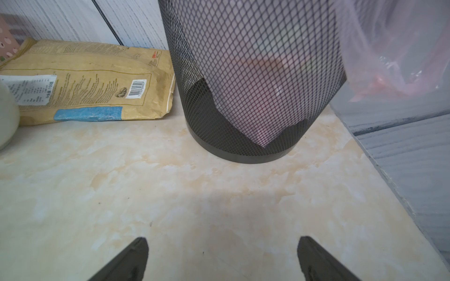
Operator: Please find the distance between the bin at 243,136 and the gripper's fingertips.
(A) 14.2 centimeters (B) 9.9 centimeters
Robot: (B)
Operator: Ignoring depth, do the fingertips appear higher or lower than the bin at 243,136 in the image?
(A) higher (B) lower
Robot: (B)
